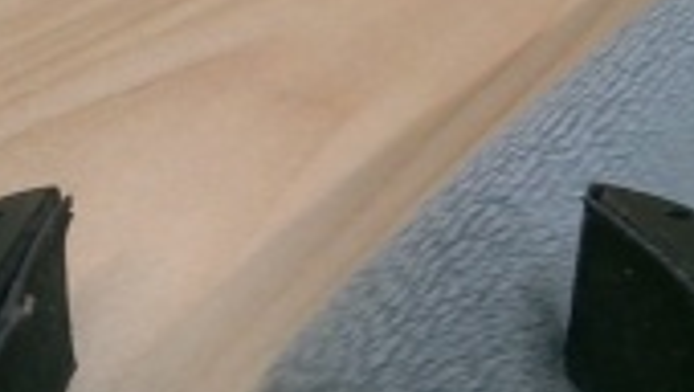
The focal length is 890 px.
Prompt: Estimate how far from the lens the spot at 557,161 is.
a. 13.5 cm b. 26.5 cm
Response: a

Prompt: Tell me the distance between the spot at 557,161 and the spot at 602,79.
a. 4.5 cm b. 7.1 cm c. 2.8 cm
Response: c

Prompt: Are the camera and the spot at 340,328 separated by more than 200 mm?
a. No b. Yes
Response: a

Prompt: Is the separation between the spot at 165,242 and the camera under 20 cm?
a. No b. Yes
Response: b

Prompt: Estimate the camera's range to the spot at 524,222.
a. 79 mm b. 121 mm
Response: b

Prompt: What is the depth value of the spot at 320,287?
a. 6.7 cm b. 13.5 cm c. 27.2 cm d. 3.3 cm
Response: b

